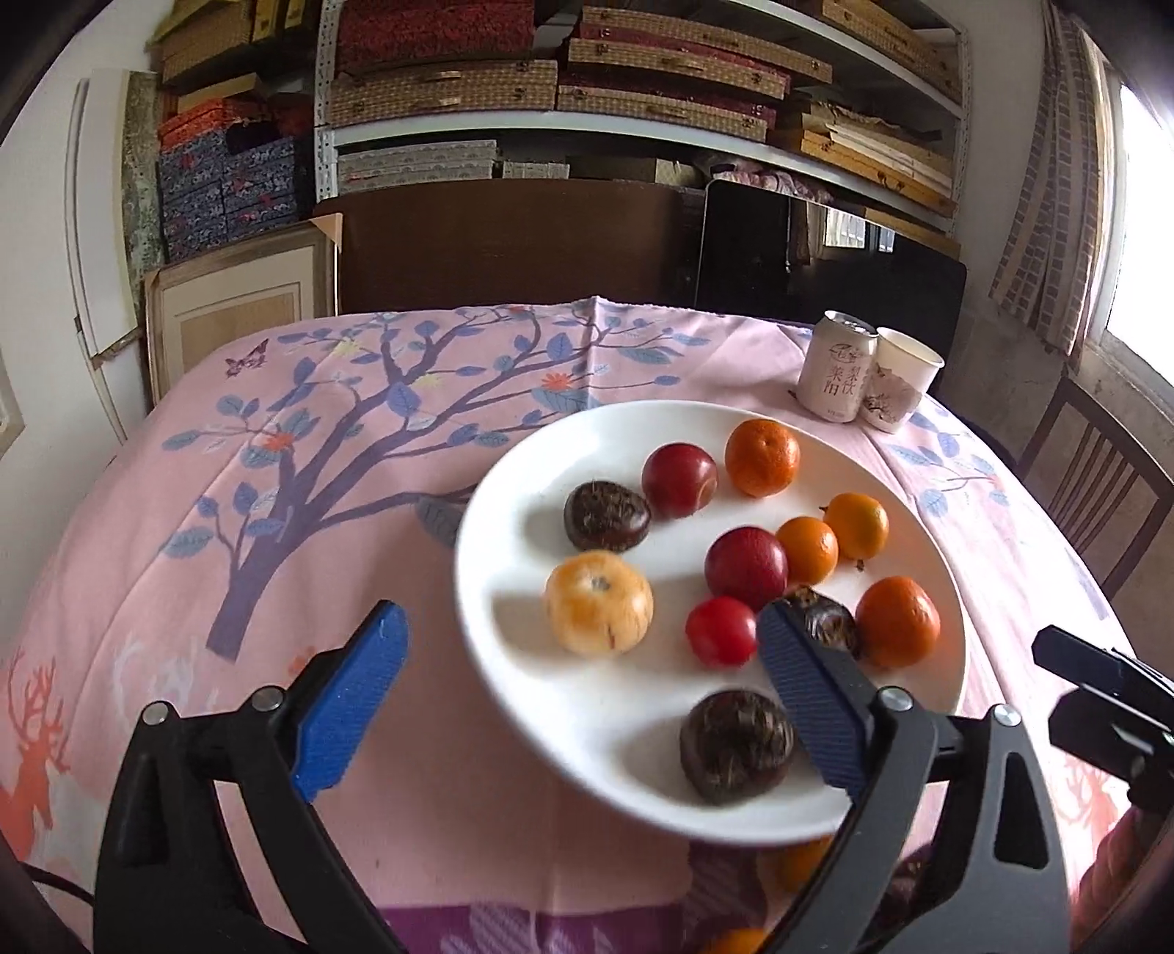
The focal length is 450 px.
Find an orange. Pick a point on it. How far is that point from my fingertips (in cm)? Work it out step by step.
Where the fingertips would meet: at (580, 601), depth ≈ 13.1 cm
Orange: at (760, 448), depth ≈ 24.3 cm
Forward = object depth - fingertip depth = 24.3 - 13.1 = 11.2 cm
Right of the fingertips ≈ 10.2 cm
Down from the fingertips ≈ -5.4 cm
Total distance = √(forward² + right² + down²) = √(11.2² + 10.2² + (-5.4)²) = 16.1 cm
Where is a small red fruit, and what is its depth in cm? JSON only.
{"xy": [719, 627], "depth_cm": 16.3}
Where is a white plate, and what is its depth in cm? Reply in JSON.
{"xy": [605, 720], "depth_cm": 15.4}
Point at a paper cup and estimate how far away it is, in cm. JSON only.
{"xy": [902, 372], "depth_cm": 31.4}
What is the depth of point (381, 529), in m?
0.227
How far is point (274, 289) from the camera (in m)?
0.827
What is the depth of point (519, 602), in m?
0.189
